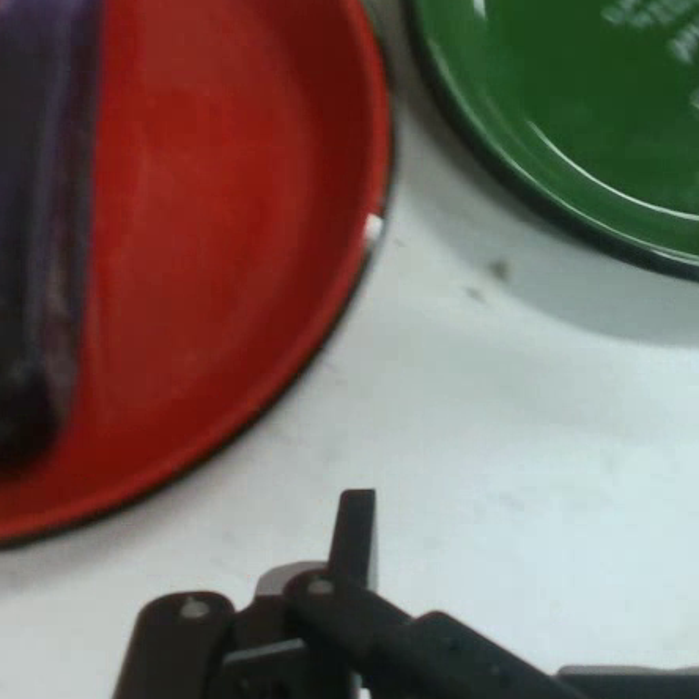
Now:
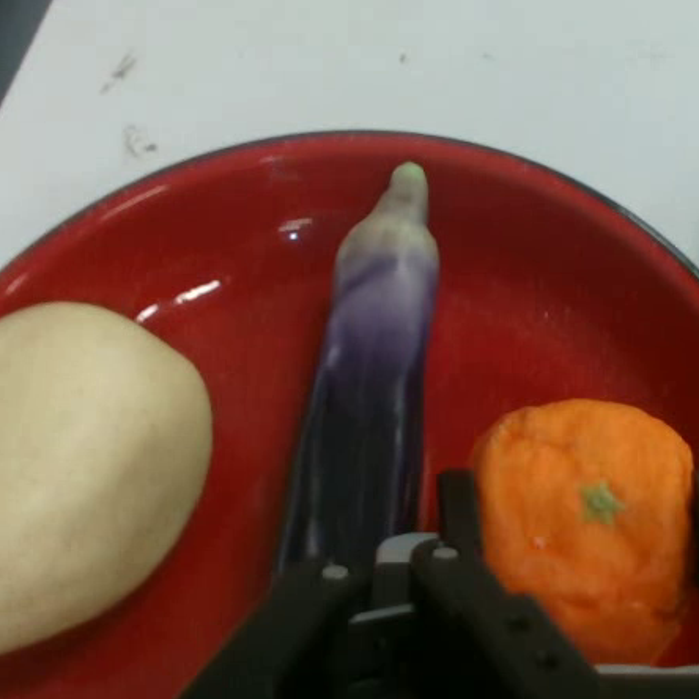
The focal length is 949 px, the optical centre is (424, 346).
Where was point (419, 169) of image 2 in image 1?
out of view
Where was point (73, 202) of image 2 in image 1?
out of view
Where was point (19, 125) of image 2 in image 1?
out of view
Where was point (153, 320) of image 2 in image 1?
out of view
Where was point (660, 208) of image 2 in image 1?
out of view
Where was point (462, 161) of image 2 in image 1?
out of view
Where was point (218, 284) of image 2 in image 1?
out of view
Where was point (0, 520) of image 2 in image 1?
out of view
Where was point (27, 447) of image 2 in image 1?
out of view
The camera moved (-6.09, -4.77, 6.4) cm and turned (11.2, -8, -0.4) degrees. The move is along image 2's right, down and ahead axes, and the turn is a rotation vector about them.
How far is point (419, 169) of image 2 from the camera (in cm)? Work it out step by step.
Match in image 1: out of view, so can't triangulate
Depth ≈ 27.1 cm
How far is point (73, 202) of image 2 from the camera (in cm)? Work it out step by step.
Match in image 1: out of view, so can't triangulate
Depth ≈ 32.4 cm
